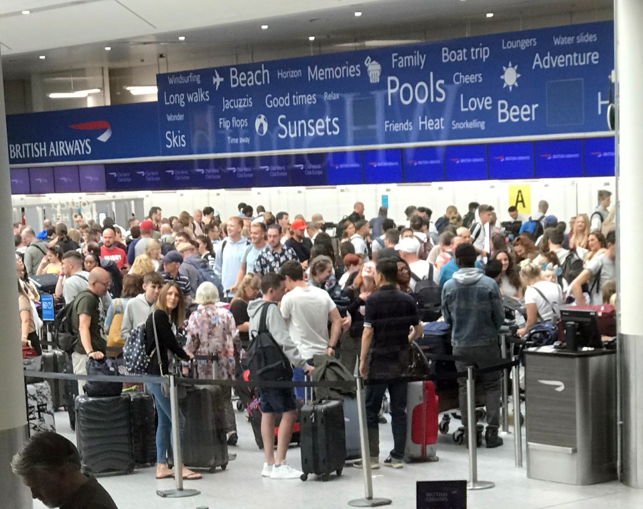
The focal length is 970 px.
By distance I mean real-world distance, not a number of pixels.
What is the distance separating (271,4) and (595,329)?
8.78 m

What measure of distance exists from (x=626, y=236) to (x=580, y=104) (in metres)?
7.12

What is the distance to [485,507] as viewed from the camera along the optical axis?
6703mm

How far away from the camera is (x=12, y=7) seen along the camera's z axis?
16.1m

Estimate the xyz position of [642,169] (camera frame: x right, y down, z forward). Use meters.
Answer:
(2.24, -0.60, 6.79)

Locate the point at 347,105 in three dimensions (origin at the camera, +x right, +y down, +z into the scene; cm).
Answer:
(43, -250, 1630)

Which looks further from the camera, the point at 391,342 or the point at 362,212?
the point at 362,212

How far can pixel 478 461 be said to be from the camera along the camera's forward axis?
7875 millimetres

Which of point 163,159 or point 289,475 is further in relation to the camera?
point 163,159

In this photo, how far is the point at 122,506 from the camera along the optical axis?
720cm

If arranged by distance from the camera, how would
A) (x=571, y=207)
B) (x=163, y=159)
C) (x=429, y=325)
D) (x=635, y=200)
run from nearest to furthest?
(x=635, y=200)
(x=429, y=325)
(x=571, y=207)
(x=163, y=159)

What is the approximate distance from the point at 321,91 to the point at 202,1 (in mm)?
2848

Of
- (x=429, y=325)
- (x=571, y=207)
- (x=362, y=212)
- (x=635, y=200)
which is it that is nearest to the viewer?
(x=635, y=200)

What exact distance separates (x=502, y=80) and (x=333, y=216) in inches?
152

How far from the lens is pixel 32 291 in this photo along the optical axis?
11.2m

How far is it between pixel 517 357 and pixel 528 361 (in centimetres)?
60

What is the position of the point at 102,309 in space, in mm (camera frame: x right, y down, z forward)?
(-1998, 503, 8852)

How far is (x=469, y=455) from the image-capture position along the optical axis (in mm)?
7414

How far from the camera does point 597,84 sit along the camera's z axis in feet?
44.0

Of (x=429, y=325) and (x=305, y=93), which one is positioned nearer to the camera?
(x=429, y=325)

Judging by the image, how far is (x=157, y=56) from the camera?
61.8 ft

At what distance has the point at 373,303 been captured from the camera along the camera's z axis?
7.81m

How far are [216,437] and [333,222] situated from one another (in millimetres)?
8963
